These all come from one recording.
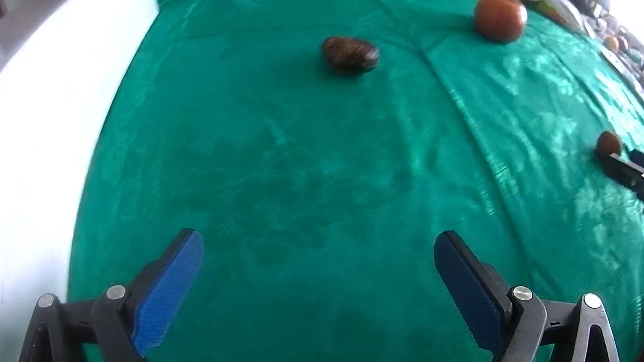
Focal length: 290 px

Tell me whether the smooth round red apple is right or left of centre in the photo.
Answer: right
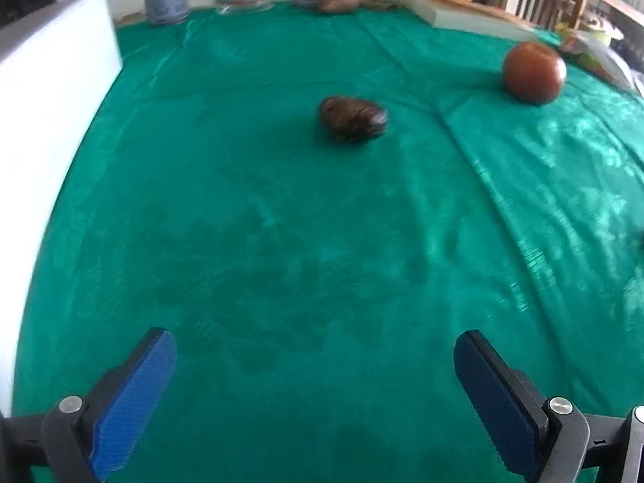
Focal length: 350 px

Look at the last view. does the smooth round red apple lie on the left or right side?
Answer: right
